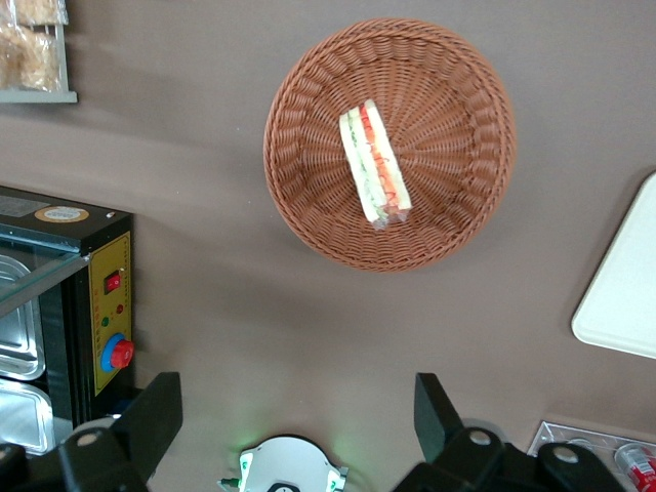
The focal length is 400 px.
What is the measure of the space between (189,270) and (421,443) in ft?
1.759

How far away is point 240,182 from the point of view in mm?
551

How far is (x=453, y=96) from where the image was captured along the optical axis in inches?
18.77

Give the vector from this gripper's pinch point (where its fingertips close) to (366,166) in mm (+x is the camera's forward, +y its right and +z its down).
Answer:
(275, 51, -146)

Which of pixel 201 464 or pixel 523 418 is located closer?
pixel 523 418

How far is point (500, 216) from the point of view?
53.5 cm

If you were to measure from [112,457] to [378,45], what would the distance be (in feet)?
1.502

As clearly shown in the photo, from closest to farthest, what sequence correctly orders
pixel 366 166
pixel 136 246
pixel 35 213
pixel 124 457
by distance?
pixel 124 457 < pixel 366 166 < pixel 35 213 < pixel 136 246

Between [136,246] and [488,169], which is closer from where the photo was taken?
[488,169]

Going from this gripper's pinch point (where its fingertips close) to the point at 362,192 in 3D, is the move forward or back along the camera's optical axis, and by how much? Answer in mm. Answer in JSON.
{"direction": "forward", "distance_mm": 268}

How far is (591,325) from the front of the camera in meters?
0.579

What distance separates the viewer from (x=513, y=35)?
457 mm

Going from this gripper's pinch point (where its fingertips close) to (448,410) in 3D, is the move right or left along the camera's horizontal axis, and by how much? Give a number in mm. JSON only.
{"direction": "right", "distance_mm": 47}

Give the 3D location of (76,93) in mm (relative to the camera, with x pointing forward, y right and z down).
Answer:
(525, -338, -210)

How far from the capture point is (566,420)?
64.9 centimetres

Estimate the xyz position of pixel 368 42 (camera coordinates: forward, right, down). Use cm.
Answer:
(43.5, 4.1, -23.0)

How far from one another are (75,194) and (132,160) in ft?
0.358

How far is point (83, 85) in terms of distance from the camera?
0.521 metres

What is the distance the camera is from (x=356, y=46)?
1.443ft

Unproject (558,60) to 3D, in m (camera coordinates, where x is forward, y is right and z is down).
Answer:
(0.462, 0.266, -0.223)

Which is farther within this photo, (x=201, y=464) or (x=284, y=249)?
(x=201, y=464)

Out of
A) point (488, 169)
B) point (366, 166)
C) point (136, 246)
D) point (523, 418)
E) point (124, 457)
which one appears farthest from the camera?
point (523, 418)

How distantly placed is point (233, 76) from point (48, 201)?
32.1 centimetres

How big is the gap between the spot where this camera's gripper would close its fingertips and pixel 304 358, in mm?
502

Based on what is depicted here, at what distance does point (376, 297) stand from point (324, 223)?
14.5 centimetres

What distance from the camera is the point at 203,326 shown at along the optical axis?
0.644m

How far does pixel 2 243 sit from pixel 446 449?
57.7 centimetres
